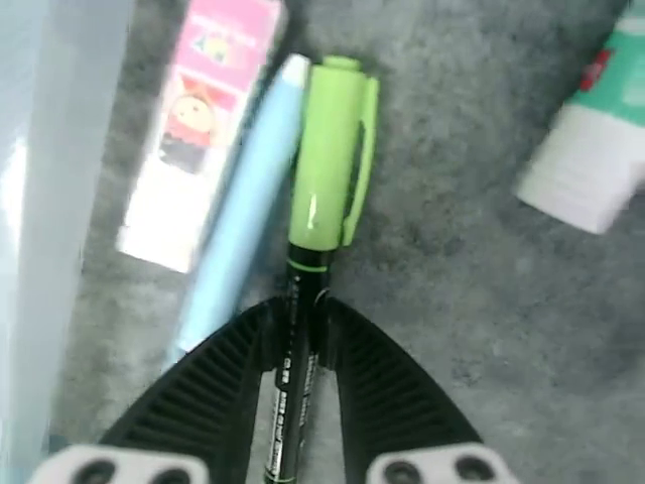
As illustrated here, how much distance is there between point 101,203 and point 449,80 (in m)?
0.091

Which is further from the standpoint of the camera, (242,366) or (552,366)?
(552,366)

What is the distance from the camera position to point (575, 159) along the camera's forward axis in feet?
0.335

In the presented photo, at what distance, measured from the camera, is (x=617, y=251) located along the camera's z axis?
116mm

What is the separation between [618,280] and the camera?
119 mm

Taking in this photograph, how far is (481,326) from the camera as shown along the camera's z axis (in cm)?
12.4

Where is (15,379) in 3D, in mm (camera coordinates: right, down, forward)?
(-93, 40, 134)

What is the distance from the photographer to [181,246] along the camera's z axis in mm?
107

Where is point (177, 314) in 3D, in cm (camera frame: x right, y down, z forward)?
(-4.2, 2.0, 12.5)

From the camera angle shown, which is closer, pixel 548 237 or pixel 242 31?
pixel 242 31

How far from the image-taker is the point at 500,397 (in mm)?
131

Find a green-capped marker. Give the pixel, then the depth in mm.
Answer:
[328, 171], 107 mm

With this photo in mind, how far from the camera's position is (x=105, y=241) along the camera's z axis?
0.119 metres

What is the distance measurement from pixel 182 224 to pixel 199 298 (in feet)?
0.068

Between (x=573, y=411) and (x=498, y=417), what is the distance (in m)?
0.022

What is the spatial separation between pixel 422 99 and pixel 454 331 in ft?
0.203

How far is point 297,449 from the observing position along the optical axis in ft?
0.436
